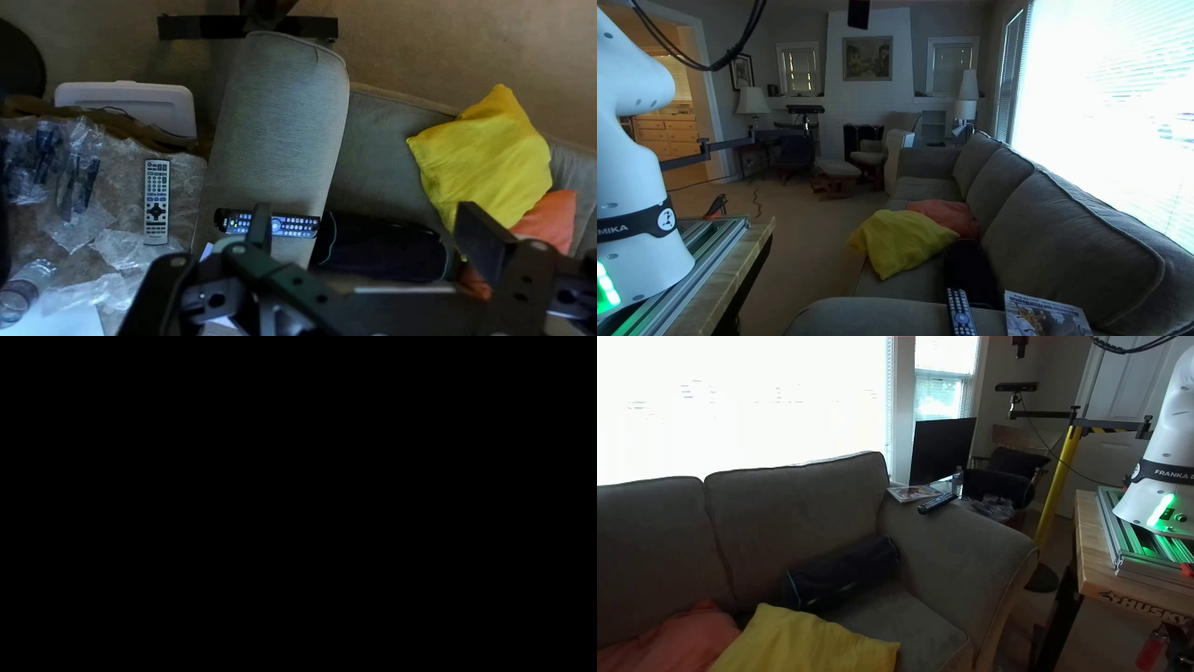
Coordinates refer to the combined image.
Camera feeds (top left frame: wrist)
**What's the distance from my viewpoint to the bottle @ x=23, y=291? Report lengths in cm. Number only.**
64

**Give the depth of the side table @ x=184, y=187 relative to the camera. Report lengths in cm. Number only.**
79

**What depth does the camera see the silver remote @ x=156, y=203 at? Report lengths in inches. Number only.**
30

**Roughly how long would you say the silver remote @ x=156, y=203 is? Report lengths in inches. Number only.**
8

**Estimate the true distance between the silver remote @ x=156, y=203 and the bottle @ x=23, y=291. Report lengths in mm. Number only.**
278

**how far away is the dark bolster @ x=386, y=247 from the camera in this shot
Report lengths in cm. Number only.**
93

